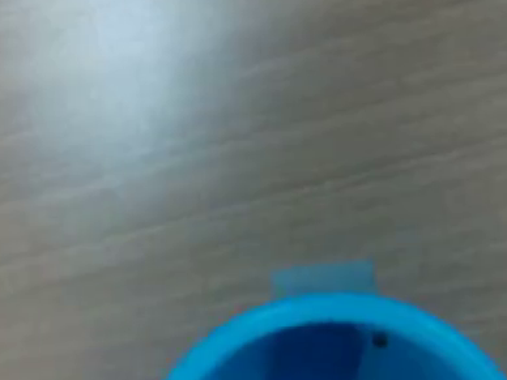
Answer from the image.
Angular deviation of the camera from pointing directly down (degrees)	2
